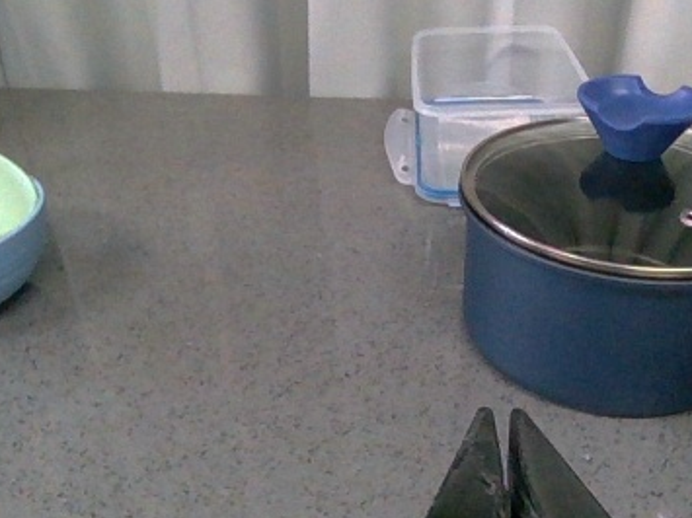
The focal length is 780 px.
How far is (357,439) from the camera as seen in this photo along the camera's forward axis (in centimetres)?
36.8

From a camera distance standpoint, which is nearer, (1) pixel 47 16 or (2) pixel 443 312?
(2) pixel 443 312

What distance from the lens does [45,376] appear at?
419 millimetres

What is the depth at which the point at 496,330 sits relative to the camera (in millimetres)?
387

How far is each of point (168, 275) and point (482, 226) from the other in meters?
0.22

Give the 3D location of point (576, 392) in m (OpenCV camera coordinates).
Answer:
(0.111, 0.065, 0.367)

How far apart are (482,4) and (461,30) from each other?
31 mm

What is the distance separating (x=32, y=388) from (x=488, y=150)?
271 millimetres

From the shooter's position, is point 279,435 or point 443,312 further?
point 443,312

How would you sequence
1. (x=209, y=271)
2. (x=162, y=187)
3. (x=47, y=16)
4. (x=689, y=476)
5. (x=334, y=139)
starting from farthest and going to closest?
(x=47, y=16) → (x=334, y=139) → (x=162, y=187) → (x=209, y=271) → (x=689, y=476)

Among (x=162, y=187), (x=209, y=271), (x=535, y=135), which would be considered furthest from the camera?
(x=162, y=187)

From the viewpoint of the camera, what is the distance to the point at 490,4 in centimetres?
71.3

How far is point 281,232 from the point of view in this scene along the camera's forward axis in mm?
541

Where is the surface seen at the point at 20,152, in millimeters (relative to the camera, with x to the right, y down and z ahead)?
(-270, -89, 673)

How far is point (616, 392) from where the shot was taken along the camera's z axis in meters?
0.36

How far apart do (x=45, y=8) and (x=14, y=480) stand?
54.2cm

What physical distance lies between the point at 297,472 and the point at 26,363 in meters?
0.17

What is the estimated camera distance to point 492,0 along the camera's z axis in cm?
71.0

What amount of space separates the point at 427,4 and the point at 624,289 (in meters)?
0.48

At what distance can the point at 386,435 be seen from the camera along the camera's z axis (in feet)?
1.21

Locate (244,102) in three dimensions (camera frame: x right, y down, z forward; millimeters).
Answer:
(-96, -152, 763)

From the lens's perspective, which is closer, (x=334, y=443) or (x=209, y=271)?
(x=334, y=443)

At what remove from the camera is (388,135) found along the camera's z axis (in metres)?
0.66
